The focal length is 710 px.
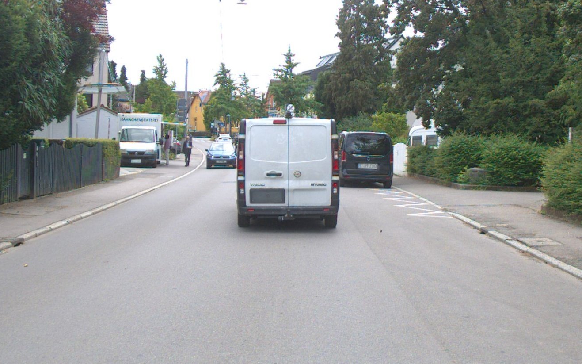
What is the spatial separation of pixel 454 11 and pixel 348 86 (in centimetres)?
3054

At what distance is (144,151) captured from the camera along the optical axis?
37.0 metres

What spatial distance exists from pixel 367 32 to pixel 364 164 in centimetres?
3838

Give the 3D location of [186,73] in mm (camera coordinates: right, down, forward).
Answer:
(-10027, -9984, 68981)

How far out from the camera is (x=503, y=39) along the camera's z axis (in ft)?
87.2

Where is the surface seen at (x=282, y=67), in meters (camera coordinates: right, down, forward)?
(-0.72, -8.77, 56.86)

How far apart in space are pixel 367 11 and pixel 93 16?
1699 inches

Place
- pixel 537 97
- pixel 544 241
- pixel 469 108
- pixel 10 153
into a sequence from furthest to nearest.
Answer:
pixel 469 108
pixel 537 97
pixel 10 153
pixel 544 241

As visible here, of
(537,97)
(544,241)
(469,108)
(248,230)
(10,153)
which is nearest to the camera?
(544,241)

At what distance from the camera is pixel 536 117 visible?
89.6 ft

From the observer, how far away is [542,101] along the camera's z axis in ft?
76.7

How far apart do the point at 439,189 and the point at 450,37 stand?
265 inches

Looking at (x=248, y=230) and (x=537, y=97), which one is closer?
(x=248, y=230)

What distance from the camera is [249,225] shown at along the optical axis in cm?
1294

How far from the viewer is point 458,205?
18.1 meters

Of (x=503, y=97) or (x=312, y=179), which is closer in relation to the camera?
(x=312, y=179)

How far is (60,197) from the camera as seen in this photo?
61.2ft

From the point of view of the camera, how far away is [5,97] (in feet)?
47.5

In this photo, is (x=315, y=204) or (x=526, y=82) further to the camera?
(x=526, y=82)

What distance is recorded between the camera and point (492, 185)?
23320 millimetres

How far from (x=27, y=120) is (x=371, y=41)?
145 ft

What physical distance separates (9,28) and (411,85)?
66.9 feet

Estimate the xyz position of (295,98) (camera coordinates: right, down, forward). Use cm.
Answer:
(34, -619, 5555)
